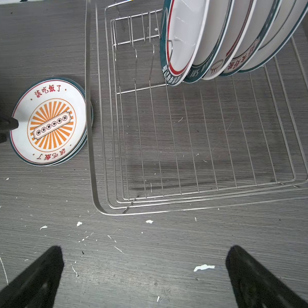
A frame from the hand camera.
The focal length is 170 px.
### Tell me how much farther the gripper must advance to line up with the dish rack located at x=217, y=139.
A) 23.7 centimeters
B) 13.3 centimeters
A

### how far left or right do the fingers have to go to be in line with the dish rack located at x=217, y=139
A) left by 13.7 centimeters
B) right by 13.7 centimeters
B

